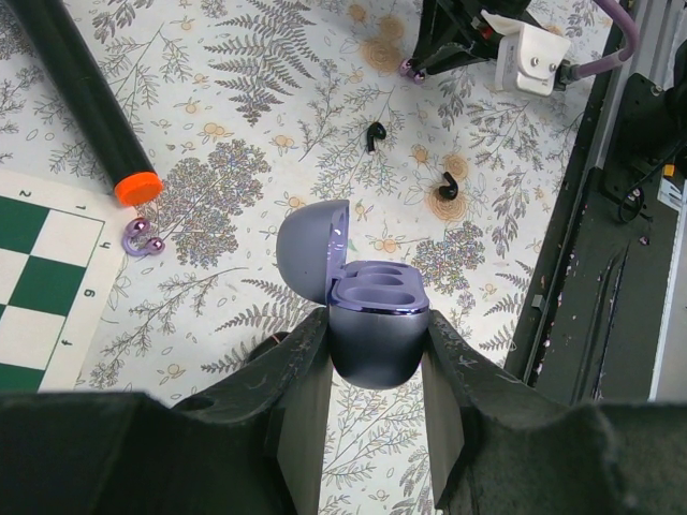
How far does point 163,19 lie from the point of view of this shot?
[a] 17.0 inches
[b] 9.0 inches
[a]
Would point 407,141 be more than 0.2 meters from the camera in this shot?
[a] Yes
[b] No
[a]
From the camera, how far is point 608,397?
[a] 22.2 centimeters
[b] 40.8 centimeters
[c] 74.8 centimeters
[b]
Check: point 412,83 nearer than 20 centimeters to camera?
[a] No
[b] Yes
[a]
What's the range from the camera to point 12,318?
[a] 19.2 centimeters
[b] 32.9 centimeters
[b]
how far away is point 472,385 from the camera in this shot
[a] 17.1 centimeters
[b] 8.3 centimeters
[b]
